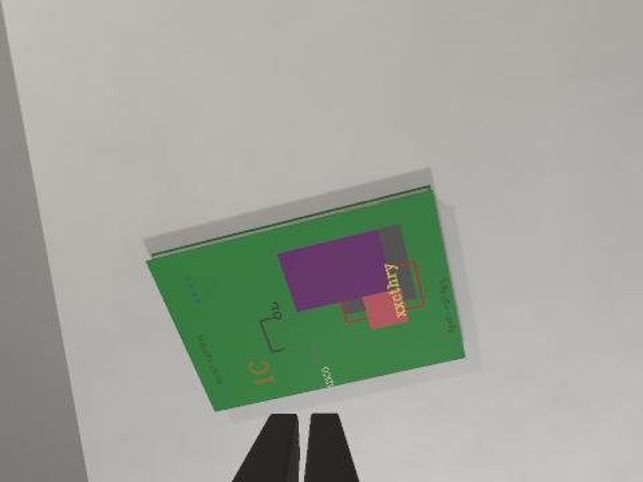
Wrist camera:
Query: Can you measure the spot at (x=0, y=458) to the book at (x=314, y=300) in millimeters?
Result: 1807 mm.
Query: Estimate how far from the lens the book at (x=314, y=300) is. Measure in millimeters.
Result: 369 mm.
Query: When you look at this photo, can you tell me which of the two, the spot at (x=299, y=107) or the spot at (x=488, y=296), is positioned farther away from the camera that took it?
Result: The spot at (x=488, y=296).
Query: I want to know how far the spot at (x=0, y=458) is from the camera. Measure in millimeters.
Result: 1685 mm.
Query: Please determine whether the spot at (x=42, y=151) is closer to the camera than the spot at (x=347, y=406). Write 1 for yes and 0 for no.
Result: 1
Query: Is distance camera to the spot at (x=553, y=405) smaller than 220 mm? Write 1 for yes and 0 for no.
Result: 0
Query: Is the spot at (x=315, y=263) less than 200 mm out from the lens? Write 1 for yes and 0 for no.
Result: 0
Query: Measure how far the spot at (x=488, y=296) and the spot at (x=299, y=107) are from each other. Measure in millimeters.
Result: 199 mm.
